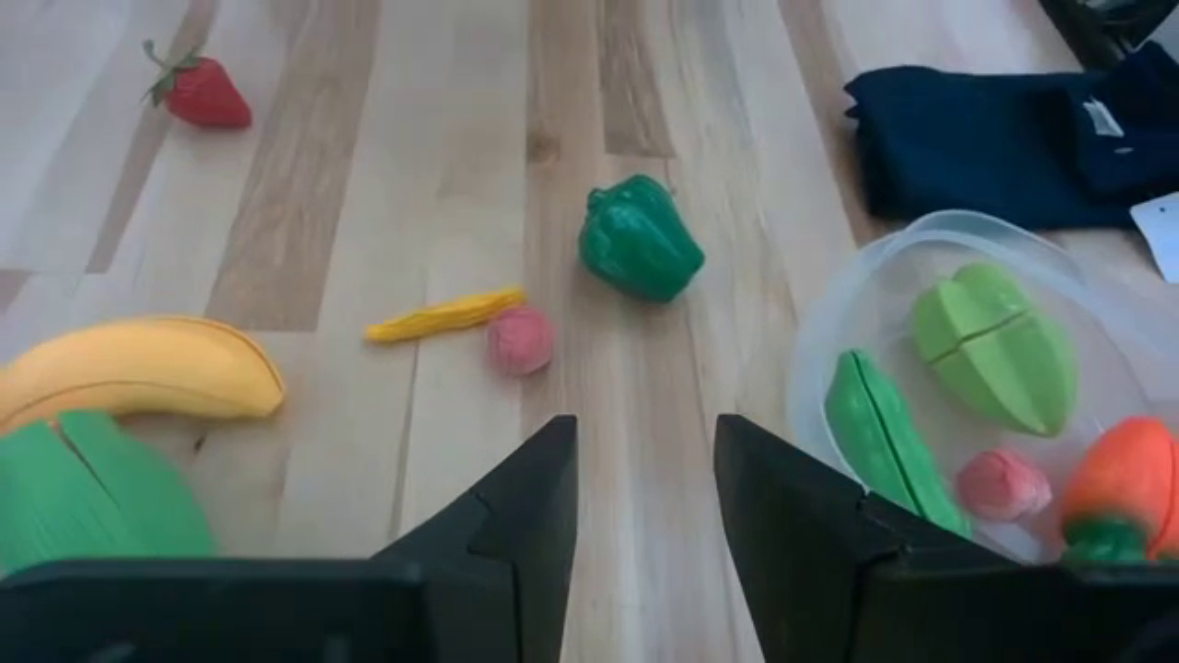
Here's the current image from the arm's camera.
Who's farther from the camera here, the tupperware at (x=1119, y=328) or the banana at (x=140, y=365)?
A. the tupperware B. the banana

A. the tupperware

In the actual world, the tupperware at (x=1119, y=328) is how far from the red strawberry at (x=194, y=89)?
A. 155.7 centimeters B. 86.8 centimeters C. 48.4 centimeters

C. 48.4 centimeters

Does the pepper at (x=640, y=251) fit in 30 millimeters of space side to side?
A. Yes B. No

B. No

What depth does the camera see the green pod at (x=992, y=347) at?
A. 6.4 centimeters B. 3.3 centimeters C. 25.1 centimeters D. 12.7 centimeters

C. 25.1 centimeters

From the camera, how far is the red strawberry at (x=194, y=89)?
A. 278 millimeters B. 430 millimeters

A. 278 millimeters

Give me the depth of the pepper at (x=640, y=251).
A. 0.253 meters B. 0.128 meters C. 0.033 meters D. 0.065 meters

A. 0.253 meters

